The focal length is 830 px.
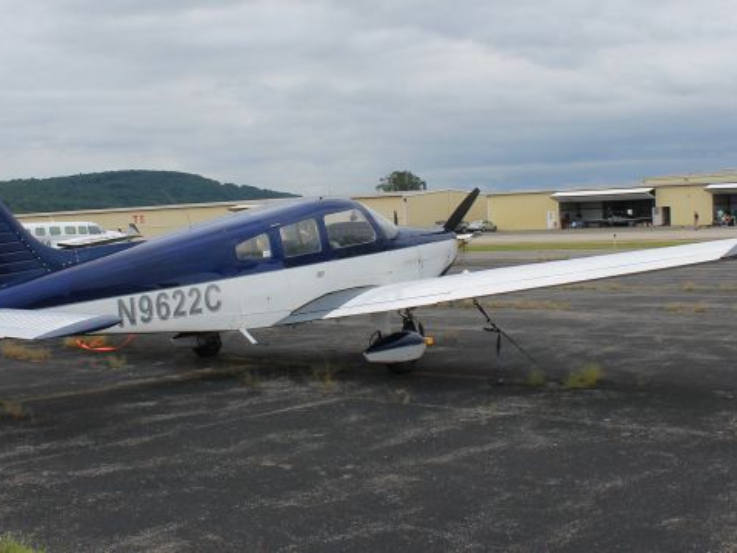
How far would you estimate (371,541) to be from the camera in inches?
205

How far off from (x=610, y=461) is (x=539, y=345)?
6206 mm

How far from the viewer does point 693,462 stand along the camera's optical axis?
22.1ft

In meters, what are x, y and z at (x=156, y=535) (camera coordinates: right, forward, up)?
(-1.38, 5.36, -1.68)

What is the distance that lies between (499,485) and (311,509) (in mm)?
1443

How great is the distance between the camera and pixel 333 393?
32.4 feet

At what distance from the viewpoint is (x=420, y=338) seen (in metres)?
10.8

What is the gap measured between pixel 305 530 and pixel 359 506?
577mm

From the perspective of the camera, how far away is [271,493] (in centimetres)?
621

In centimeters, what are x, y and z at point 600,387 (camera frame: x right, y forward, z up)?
(266, 973, -127)

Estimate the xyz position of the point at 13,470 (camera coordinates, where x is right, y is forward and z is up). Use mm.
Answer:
(-2998, 6891, -1637)

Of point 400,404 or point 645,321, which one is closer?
point 400,404

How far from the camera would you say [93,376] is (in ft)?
37.4

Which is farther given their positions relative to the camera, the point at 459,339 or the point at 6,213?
the point at 459,339

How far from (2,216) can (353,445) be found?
5.18 meters

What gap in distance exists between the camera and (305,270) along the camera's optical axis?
1100 cm

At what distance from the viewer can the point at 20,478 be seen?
21.9ft

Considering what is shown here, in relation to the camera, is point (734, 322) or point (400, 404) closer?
point (400, 404)

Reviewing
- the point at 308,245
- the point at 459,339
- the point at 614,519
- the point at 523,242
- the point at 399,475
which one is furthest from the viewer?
the point at 523,242

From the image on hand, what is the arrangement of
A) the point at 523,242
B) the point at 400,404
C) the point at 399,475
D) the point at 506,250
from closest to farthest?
1. the point at 399,475
2. the point at 400,404
3. the point at 506,250
4. the point at 523,242

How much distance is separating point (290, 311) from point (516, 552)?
6347mm

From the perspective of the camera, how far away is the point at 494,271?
1112 centimetres

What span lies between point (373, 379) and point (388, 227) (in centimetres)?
242
